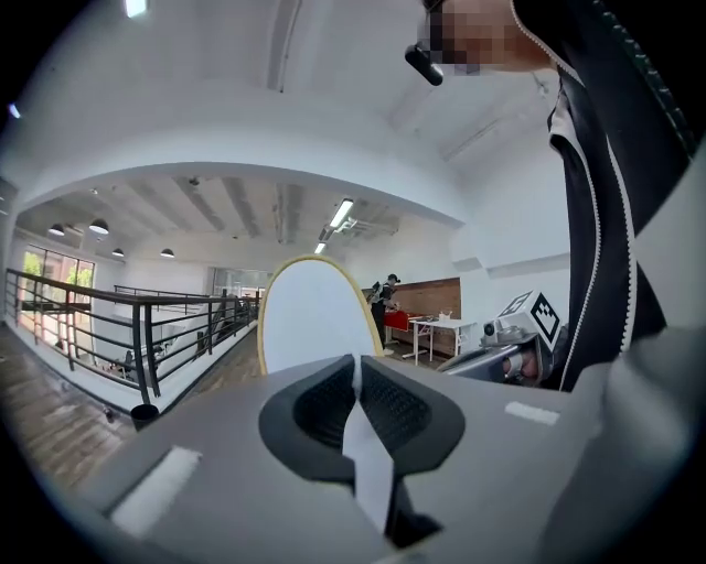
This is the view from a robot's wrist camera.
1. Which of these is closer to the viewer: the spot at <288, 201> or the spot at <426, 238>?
Comparing the spot at <288, 201> with the spot at <426, 238>, the nearer to the camera is the spot at <426, 238>.
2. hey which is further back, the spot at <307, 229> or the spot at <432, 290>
Seen from the camera, of the spot at <307, 229> and the spot at <432, 290> the further one is the spot at <307, 229>.
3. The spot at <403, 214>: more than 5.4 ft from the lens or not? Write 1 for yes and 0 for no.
1
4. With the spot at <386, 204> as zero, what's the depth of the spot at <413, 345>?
The range offset of the spot at <413, 345> beyond the spot at <386, 204> is 5.3 ft.
